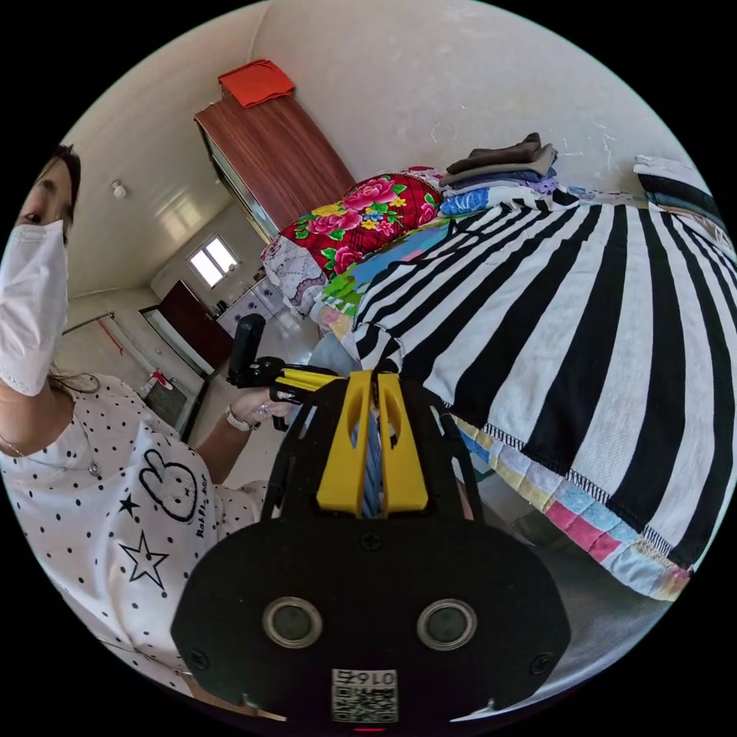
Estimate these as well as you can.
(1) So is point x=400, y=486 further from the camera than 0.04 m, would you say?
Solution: yes
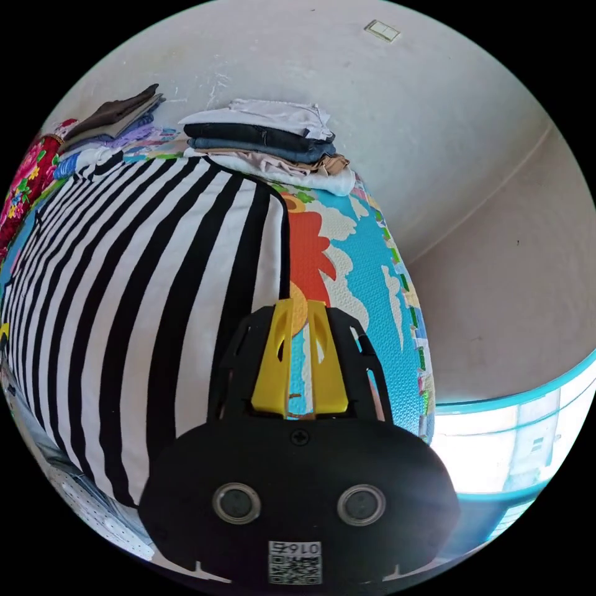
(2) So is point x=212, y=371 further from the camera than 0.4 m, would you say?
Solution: no
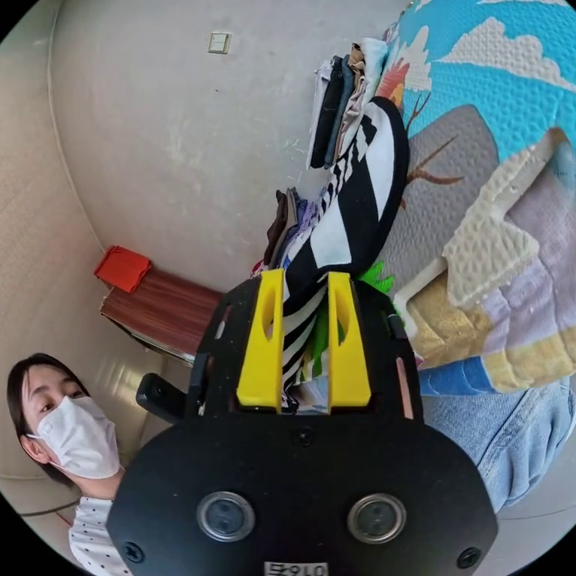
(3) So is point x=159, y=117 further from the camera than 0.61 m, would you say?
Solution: yes
